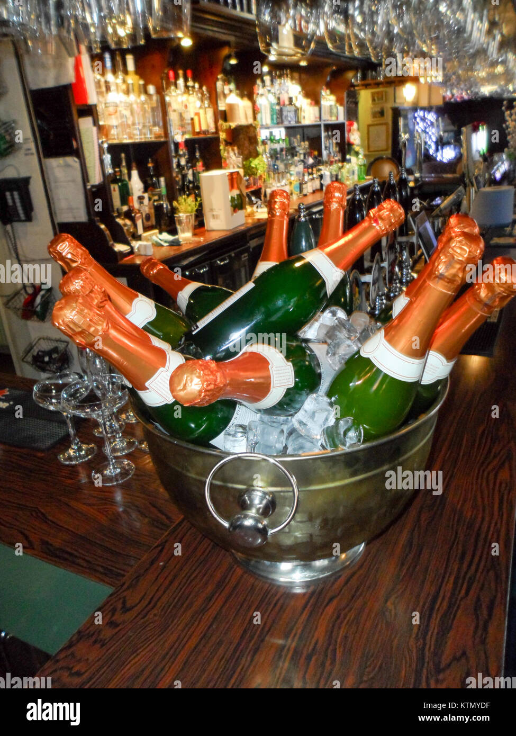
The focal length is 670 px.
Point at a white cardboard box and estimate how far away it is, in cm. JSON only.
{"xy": [220, 200], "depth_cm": 255.9}
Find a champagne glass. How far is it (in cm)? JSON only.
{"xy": [101, 410], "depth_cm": 92.2}
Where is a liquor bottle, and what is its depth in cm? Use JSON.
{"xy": [288, 290], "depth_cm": 81.8}
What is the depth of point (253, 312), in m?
0.814
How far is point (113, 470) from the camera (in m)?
0.912
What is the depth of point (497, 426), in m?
0.950
